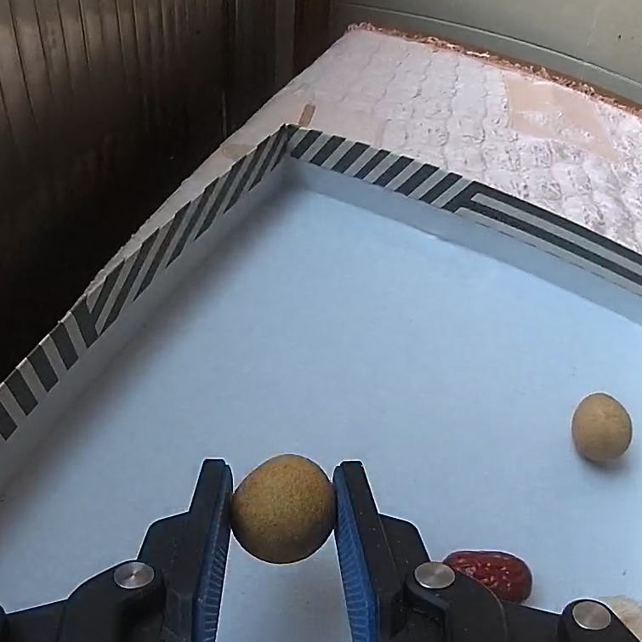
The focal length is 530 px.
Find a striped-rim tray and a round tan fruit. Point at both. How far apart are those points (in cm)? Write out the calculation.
Striped-rim tray: at (567, 237), depth ~ 21.2 cm
Round tan fruit: at (284, 511), depth ~ 10.8 cm
Offset across the image ~ 15.9 cm
Depth offset = 21.2 - 10.8 = 10.4 cm
Total distance = sqrt(offset across the image**2 + depth offset**2) = sqrt(15.9**2 + 10.4**2) = 19.0 cm
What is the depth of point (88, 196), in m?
0.375
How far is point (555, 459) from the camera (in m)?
0.171
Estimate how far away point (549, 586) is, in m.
0.141
